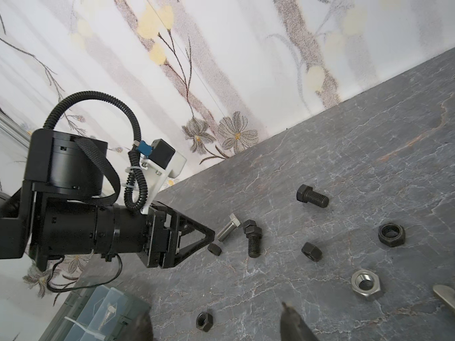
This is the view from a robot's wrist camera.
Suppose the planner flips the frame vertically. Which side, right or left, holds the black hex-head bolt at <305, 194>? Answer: Right
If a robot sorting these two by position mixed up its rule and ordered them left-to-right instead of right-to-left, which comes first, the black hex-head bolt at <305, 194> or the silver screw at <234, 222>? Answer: The silver screw
